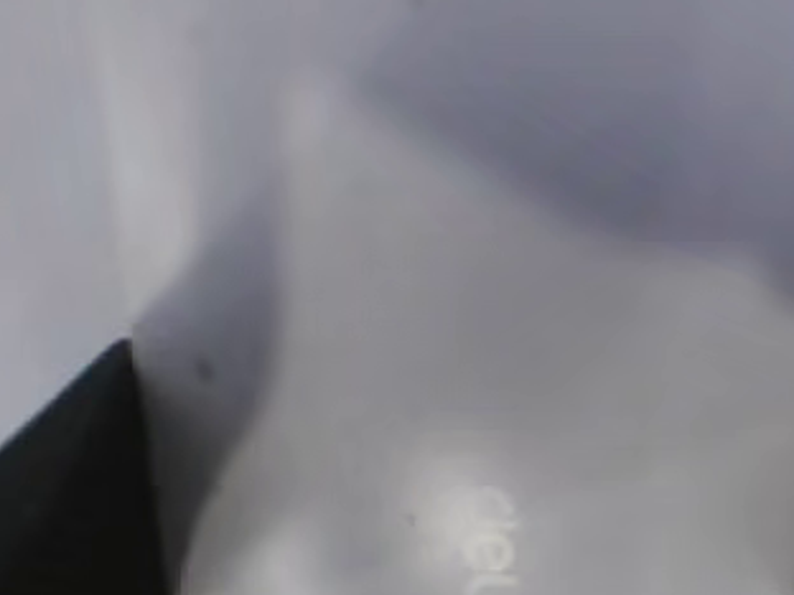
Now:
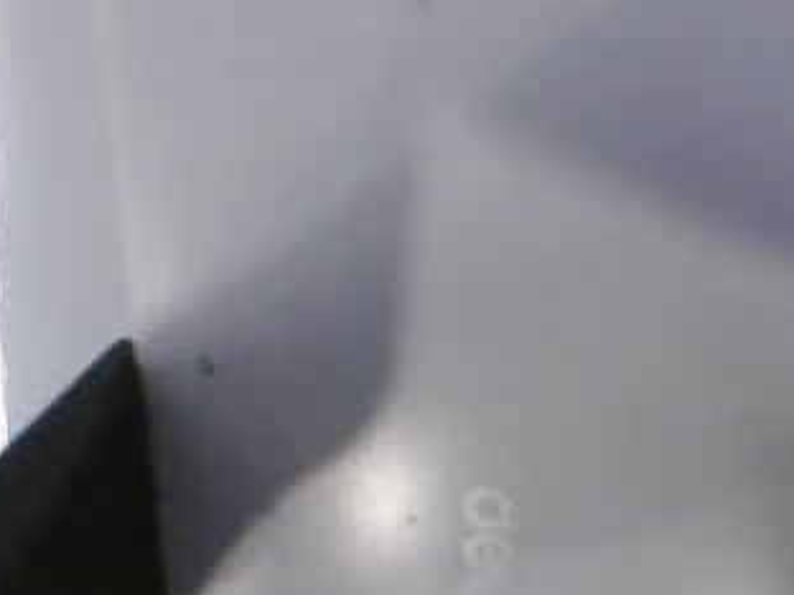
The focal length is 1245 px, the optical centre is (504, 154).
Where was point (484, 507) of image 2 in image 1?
moved
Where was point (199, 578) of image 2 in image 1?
moved
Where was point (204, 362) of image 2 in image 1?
moved
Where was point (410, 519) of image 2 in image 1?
moved
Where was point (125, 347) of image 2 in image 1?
on the gripper
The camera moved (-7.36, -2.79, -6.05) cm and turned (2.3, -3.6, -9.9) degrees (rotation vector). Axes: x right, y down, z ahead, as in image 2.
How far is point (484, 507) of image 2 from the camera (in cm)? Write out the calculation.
Same point in image 1: it moved, so can't triangulate
Depth by eye ≈ 11.5 cm
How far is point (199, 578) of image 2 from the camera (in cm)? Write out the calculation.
Same point in image 1: it moved, so can't triangulate
Depth by eye ≈ 11.7 cm
